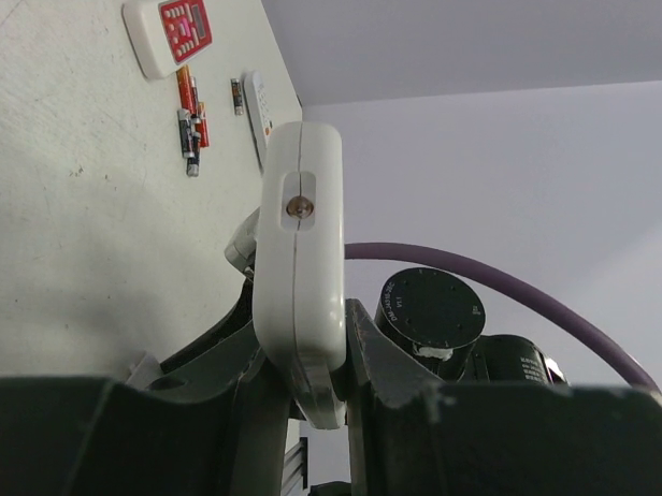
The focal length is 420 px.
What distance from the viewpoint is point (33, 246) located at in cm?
21.9

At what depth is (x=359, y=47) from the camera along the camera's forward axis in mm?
804

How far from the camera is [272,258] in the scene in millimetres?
91

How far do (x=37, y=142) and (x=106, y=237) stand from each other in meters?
0.073

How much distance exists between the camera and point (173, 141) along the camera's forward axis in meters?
0.372

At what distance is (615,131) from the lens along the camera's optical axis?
0.874m

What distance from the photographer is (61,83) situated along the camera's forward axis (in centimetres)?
24.5

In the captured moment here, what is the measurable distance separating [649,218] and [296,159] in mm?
973

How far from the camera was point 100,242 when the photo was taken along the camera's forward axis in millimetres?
271

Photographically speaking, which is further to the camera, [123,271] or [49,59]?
[123,271]

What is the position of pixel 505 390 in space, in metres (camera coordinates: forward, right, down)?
(0.036, 0.015, 0.012)

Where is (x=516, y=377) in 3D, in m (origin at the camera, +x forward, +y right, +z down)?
(0.258, 0.115, 0.080)

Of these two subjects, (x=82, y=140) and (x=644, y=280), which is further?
(x=644, y=280)

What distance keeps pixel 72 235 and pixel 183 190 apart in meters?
0.146

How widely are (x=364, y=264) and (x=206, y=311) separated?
50.6 centimetres

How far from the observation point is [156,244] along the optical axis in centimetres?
33.8

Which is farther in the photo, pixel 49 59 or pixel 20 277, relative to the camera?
pixel 49 59
